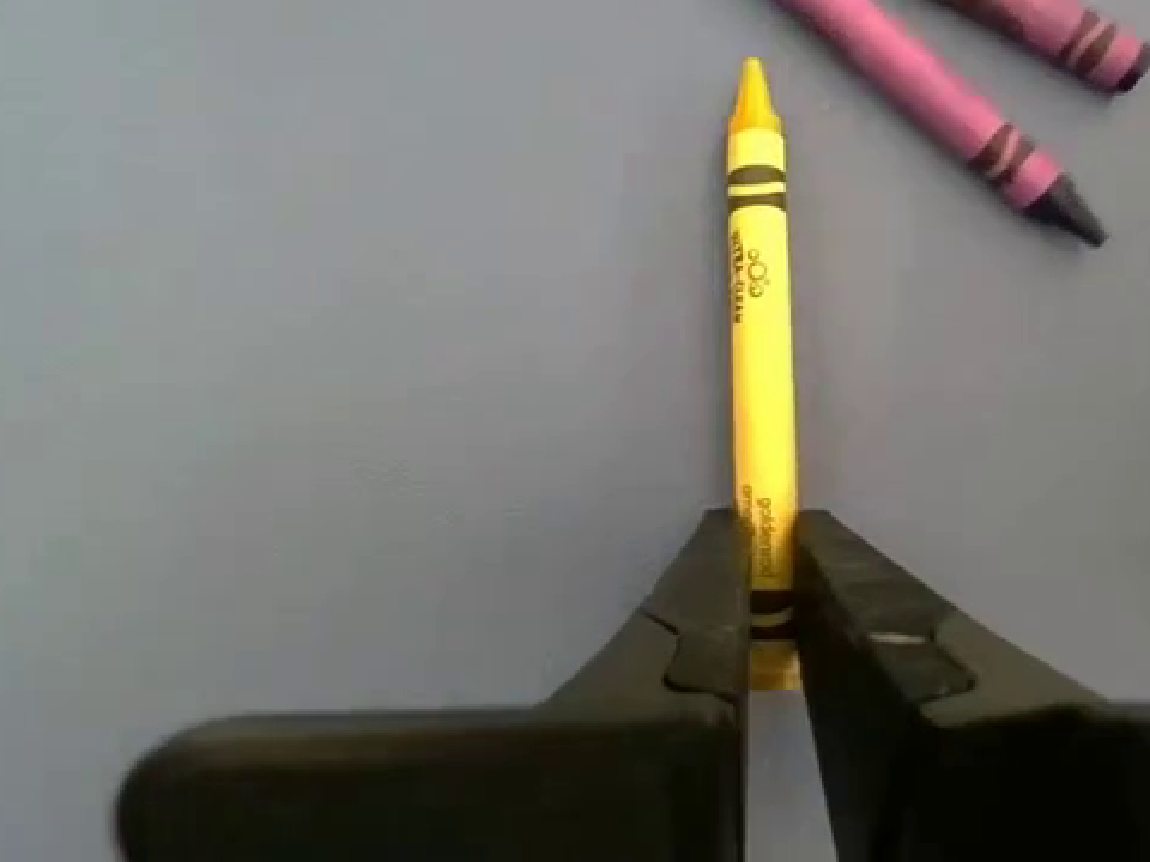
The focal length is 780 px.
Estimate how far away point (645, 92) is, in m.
0.121
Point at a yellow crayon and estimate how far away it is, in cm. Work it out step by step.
Location: (755, 142)
Opposite edges: (755, 60), (771, 687)
Apparent size = √((771 - 755)² + (687 - 60)²) = 627 px
Actual size ≈ 9.2 cm
Distance from the camera = focal length × actual size / apparent size = 780 × 9.2 / 627 = 11.4 cm
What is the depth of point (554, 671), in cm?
10.8
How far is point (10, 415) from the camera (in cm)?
10.2
